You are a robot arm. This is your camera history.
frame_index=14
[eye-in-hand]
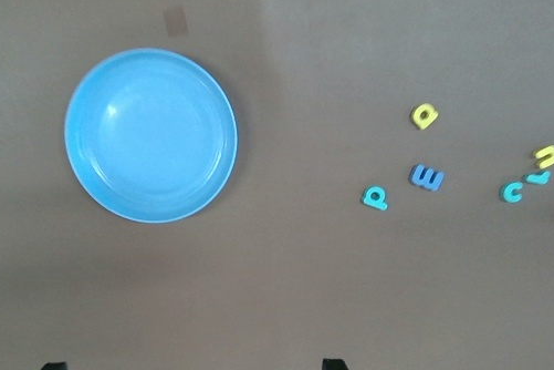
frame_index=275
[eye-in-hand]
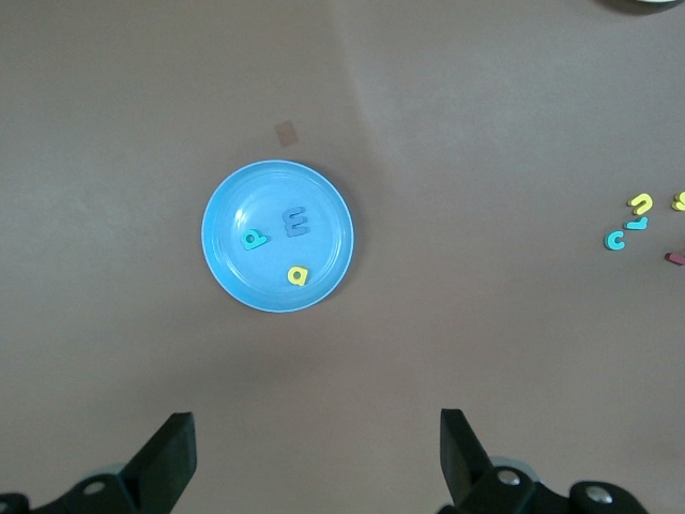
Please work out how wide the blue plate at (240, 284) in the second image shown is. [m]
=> 0.199
